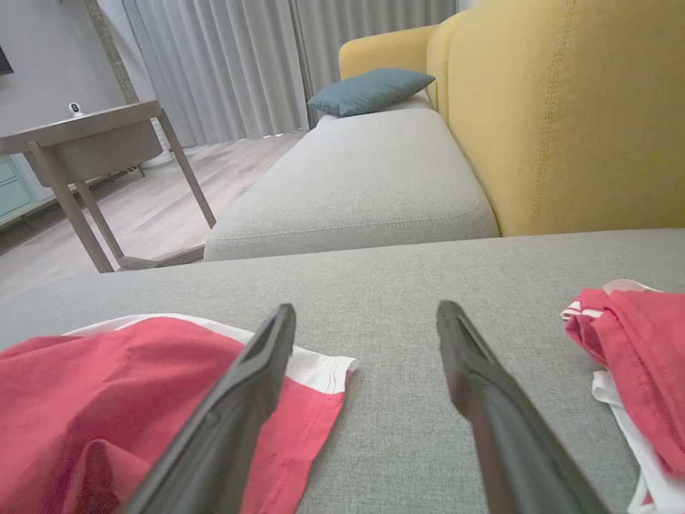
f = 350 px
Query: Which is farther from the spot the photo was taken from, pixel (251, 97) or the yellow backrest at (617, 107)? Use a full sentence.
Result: Of the pair pixel (251, 97) and the yellow backrest at (617, 107), the one farther out is pixel (251, 97).
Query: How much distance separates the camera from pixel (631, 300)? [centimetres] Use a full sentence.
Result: Pixel (631, 300) has a depth from the camera of 20.9 centimetres.
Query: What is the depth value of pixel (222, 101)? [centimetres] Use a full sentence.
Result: From the lens, pixel (222, 101) is about 379.7 centimetres away.
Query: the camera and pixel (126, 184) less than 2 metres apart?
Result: No
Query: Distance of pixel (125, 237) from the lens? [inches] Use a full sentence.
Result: The distance from the camera to pixel (125, 237) is 72.2 inches.
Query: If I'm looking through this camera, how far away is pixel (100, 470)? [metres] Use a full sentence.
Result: Measured from the camera, pixel (100, 470) is 0.157 metres away.
